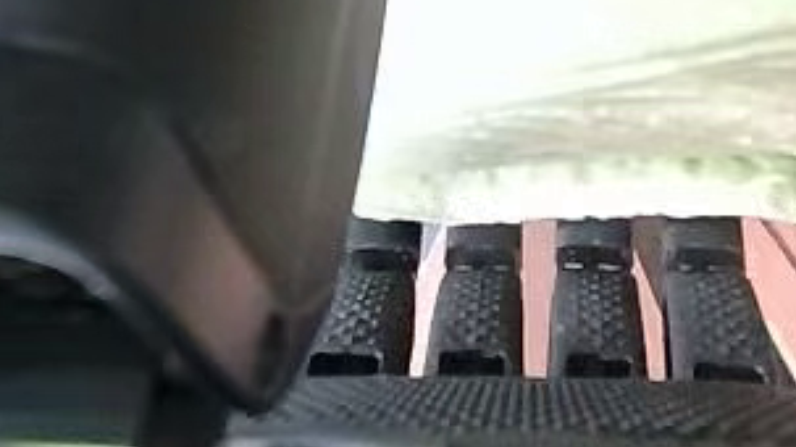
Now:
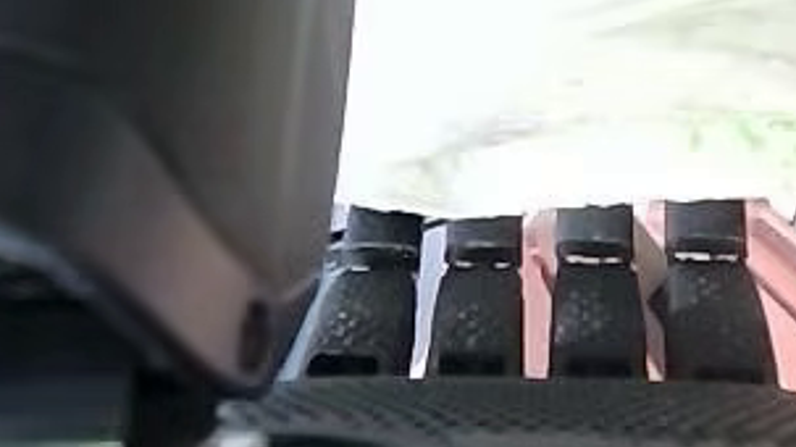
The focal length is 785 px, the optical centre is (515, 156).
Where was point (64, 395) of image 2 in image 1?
on the gripper
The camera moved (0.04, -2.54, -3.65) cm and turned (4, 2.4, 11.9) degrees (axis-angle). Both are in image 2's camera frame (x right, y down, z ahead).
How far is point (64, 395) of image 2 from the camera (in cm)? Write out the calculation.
Match in image 1: it moves with the camera, so can't triangulate
Depth by eye ≈ 5.3 cm
